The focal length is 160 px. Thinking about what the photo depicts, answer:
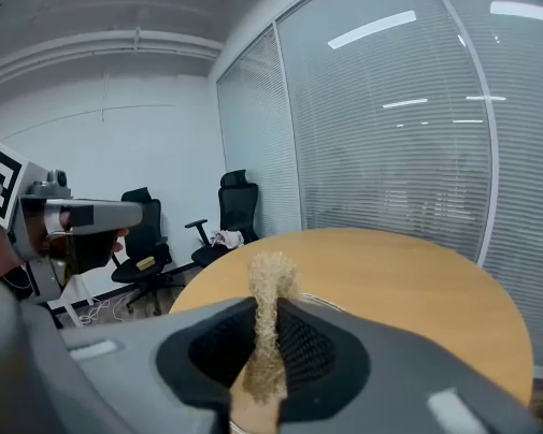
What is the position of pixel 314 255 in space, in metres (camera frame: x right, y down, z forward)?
(0.168, 0.149, 0.614)

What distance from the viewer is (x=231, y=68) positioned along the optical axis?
141.6cm

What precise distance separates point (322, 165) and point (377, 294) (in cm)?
84.8

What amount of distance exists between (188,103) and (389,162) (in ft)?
7.533

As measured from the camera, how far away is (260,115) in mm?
1303

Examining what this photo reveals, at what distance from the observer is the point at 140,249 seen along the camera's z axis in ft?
4.711

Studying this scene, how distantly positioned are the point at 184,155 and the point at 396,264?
2200mm

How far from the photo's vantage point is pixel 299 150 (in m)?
1.112

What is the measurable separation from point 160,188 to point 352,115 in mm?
1991

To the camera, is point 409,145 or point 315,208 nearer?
point 409,145

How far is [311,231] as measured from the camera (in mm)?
892

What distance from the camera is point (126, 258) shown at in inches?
56.32

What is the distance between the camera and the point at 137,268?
3.919 feet

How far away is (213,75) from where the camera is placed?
169.6cm

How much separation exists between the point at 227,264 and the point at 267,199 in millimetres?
989

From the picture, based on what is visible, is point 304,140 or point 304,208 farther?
point 304,208

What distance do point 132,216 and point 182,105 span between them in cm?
231.7

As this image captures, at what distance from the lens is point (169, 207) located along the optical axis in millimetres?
1762

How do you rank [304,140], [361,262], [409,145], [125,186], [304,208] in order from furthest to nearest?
[125,186] > [304,208] > [304,140] > [409,145] > [361,262]

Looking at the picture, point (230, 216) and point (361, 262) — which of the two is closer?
point (361, 262)

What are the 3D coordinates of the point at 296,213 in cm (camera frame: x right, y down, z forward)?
(19.8, -3.0, 128.8)

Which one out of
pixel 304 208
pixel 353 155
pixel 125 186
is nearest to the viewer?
pixel 353 155

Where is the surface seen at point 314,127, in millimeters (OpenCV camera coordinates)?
(283, -589, 971)
